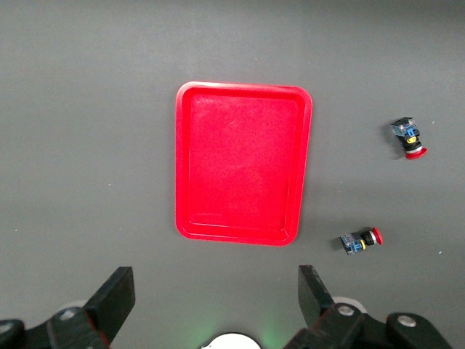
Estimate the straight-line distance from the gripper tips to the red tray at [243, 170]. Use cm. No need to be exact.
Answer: 45 centimetres
